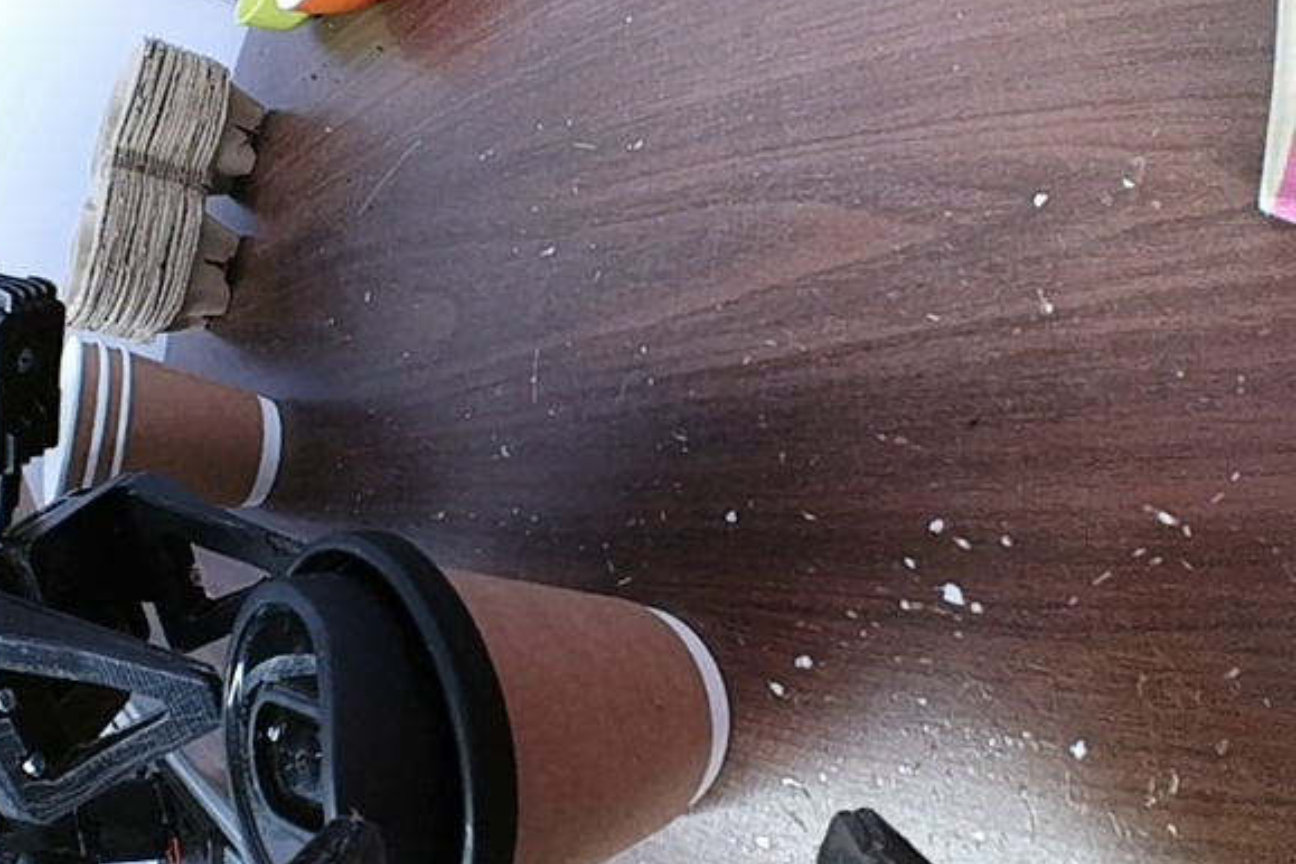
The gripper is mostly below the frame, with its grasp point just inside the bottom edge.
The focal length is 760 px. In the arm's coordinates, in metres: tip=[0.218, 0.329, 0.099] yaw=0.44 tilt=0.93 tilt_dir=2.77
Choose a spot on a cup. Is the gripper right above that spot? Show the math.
Cup: pixel (536, 726)
Going straight down, the gripper lands at: (870, 749)
Gap right in the picture ≈ -0.031 m
Gap up in the picture ≈ 0.014 m
Picture right, in the arm's axes = (cos(yaw), sin(yaw)) = (cos(0.44), sin(0.44)) = (0.905, 0.426)
Picture up, in the arm's axes = (-sin(yaw), cos(yaw)) = (-0.426, 0.905)
Move = gap right × picture right + gap up × picture up = -0.031 × (0.905, 0.426) + 0.014 × (-0.426, 0.905) = (-0.034, -0.001) m
Goal = tip + move = (0.218, 0.329) + (-0.034, -0.001) = (0.184, 0.328) m
Length of the move = √((-0.034)² + (-0.001)²) = 0.034 m
Lined up (within 0.02 m)? 0.034 ≥ 0.02, so no
